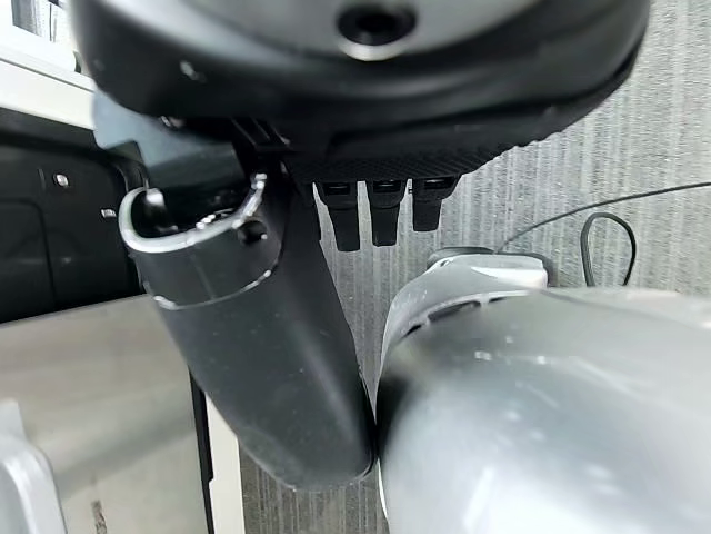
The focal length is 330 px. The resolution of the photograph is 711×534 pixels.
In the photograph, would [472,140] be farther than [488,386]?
No

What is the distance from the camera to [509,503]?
64mm

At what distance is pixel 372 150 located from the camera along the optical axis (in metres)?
0.061

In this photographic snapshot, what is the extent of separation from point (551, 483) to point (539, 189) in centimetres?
58.9

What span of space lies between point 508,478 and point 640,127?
2.119ft

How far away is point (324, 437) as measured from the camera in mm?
85

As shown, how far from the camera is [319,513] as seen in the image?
774 millimetres

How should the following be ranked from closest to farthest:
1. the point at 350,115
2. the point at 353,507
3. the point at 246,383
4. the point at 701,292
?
the point at 350,115 → the point at 246,383 → the point at 701,292 → the point at 353,507

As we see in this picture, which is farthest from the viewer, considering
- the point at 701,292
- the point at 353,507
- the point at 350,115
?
the point at 353,507

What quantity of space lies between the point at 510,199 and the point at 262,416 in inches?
23.26

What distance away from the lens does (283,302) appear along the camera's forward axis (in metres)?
0.064

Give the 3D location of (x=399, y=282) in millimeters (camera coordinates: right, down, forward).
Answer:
(88, 8, 652)

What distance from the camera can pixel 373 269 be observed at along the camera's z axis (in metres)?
0.662

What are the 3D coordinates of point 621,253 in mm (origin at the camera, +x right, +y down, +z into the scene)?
(423, -39, 531)

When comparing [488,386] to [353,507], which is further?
[353,507]

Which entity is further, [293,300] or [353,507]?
[353,507]

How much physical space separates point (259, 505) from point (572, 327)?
0.946 m

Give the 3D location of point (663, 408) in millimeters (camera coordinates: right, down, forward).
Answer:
(63, 27, 68)

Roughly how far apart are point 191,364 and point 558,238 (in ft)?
2.021

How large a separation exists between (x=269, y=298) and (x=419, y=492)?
5.9 cm

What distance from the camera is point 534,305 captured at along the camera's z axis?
0.111 m

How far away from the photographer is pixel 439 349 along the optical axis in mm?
106

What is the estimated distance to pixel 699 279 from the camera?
1.654 ft
